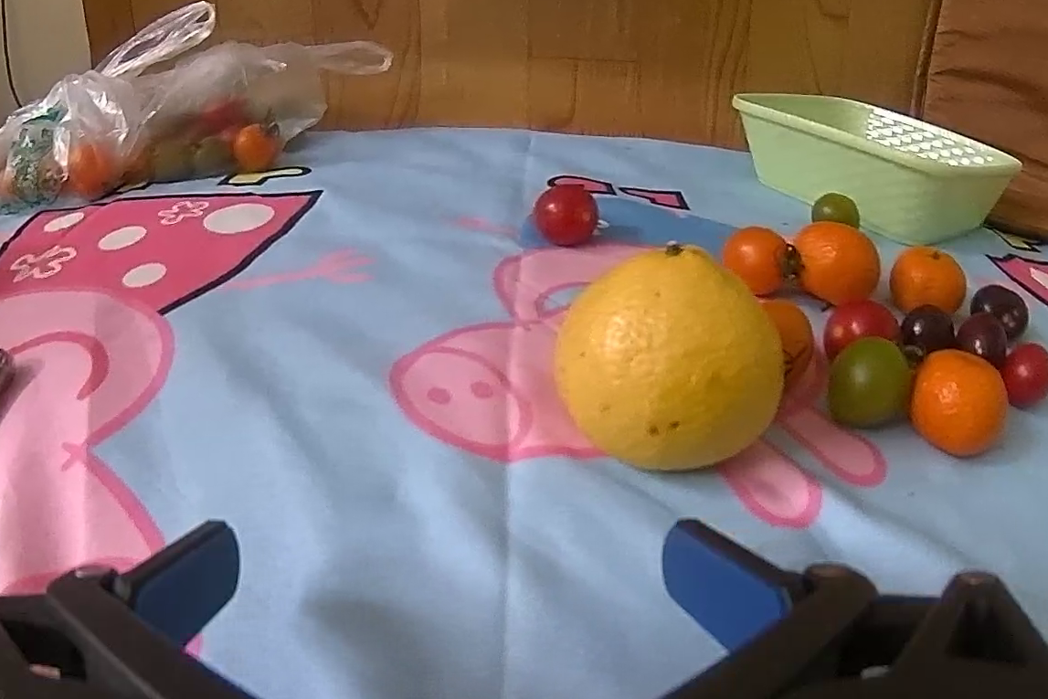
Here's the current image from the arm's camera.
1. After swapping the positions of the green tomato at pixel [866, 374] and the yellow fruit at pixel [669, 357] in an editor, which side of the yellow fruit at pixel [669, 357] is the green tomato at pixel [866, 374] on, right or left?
Left
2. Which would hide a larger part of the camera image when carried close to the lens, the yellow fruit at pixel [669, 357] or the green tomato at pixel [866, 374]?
The yellow fruit
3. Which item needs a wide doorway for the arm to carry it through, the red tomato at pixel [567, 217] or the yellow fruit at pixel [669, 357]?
The yellow fruit
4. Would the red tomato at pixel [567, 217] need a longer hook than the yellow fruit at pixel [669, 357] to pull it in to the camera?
Yes
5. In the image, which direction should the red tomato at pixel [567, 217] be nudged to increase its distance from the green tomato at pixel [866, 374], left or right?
Left
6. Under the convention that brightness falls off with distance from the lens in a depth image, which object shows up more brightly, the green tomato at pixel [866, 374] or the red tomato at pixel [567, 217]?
The green tomato
